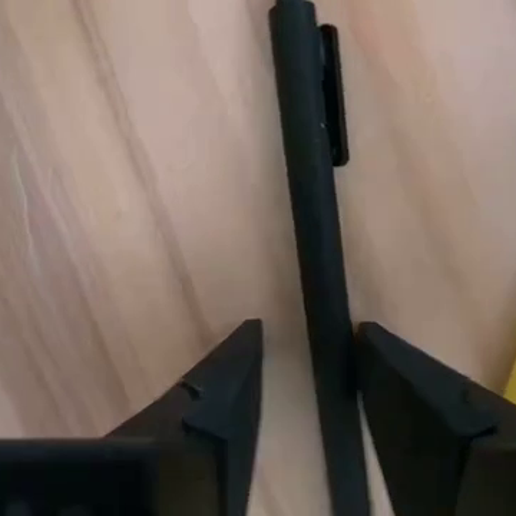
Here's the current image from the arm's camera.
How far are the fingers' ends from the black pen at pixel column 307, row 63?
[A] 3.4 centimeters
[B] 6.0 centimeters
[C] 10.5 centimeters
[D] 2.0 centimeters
B
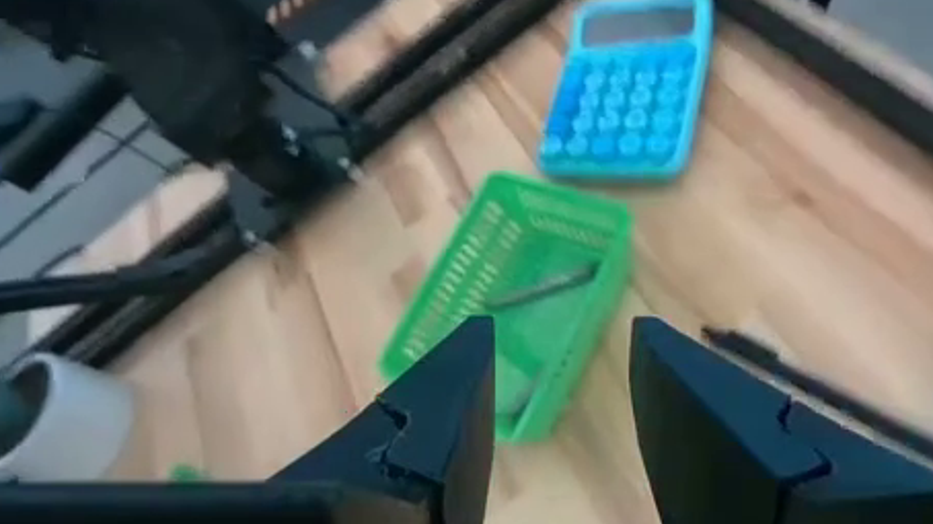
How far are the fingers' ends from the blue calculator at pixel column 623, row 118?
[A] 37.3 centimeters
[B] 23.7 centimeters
A
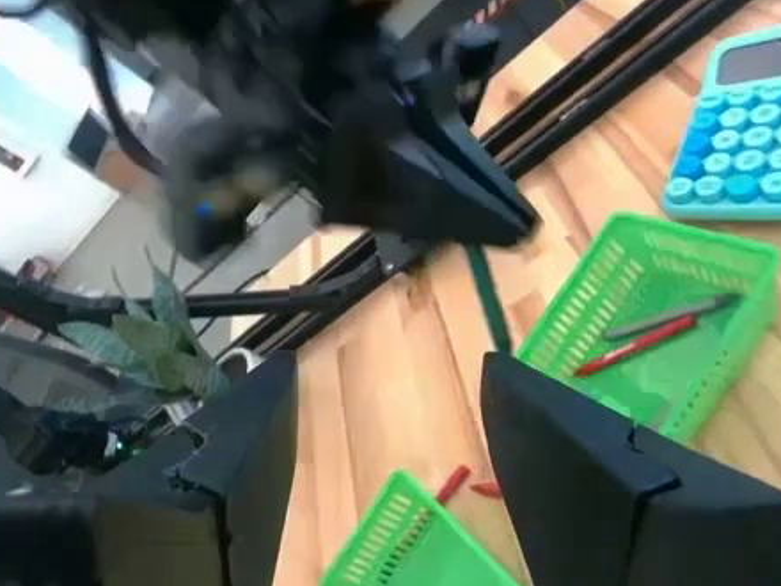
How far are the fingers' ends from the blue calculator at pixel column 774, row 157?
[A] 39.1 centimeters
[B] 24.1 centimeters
A
